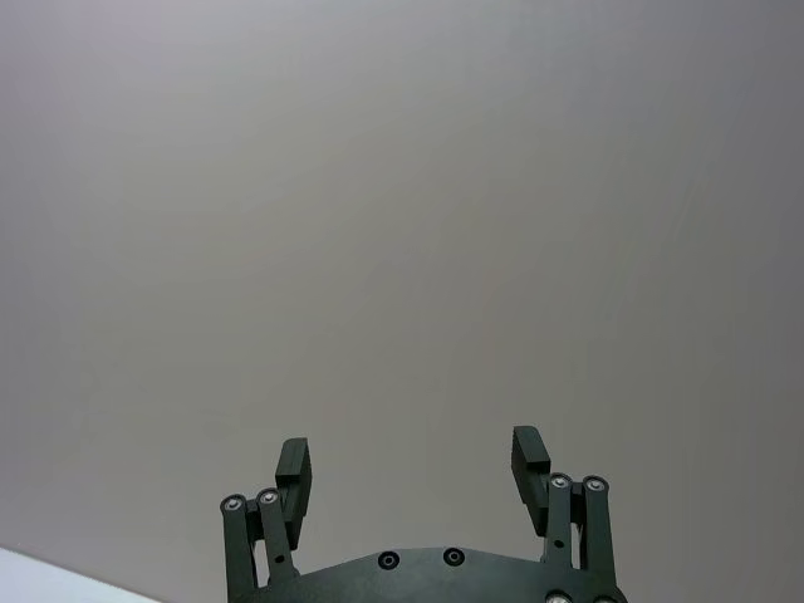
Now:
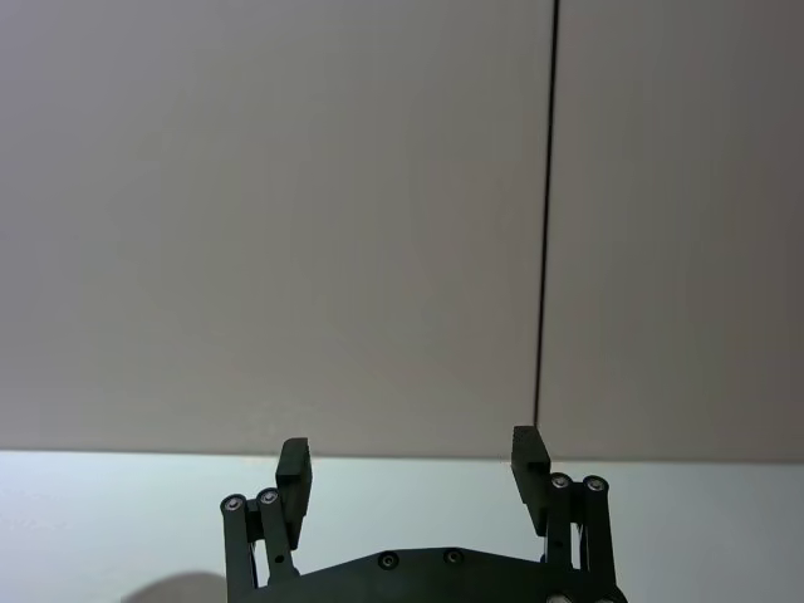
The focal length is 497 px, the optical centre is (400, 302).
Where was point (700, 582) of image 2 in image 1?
out of view
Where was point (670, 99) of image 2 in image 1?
out of view
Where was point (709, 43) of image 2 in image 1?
out of view
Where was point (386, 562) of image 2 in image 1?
on the gripper
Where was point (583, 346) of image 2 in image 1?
out of view
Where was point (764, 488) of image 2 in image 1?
out of view
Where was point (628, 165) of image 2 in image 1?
out of view
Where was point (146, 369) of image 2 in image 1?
hidden
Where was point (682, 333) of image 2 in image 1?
out of view
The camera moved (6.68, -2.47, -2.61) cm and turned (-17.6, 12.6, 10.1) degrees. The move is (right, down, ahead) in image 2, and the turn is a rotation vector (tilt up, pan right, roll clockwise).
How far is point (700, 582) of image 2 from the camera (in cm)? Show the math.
Same point in image 1: out of view, so can't triangulate
Depth by eye: about 40.8 cm
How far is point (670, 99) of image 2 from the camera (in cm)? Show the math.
Same point in image 1: out of view, so can't triangulate
Depth by eye: about 40.3 cm
